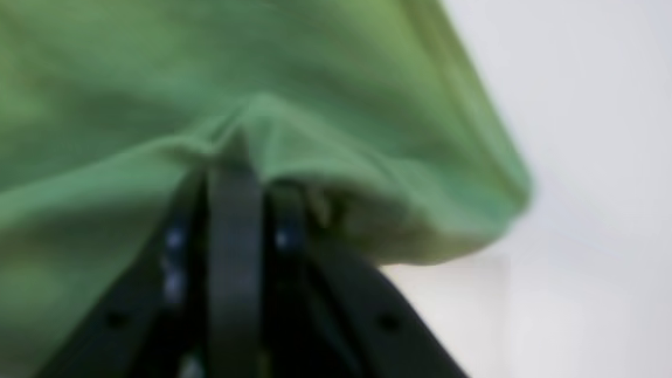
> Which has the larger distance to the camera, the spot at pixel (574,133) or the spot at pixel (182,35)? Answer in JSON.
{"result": "spot at pixel (574,133)"}
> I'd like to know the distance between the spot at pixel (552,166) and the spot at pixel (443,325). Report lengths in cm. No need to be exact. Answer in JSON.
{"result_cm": 5}
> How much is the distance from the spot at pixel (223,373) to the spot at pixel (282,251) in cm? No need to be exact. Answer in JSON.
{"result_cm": 2}
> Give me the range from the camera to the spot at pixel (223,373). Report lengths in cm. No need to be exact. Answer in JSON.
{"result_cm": 9}
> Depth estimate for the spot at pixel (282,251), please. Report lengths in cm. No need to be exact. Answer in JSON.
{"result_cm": 9}
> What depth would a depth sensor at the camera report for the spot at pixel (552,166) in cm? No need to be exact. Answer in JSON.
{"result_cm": 19}
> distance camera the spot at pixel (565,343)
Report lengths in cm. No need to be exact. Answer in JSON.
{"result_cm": 19}
